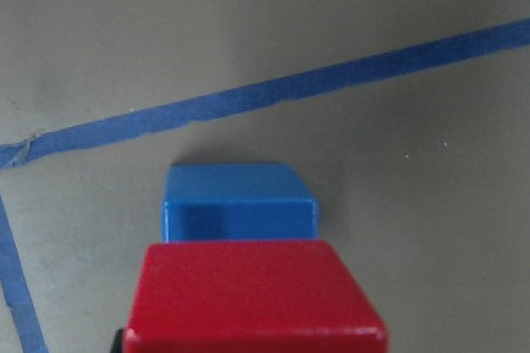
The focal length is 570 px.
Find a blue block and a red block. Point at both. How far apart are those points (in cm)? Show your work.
Blue block: at (238, 203), depth ≈ 17.6 cm
Red block: at (250, 349), depth ≈ 11.7 cm
Gap across the image ≈ 2.5 cm
Depth gap = 17.6 - 11.7 = 5.9 cm
Total distance = sqrt(gap across the image^2 + depth gap^2) = sqrt(2.5^2 + 5.9^2) = 6.4 cm
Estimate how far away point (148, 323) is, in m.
0.119
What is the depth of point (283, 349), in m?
0.117
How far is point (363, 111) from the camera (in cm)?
21.9
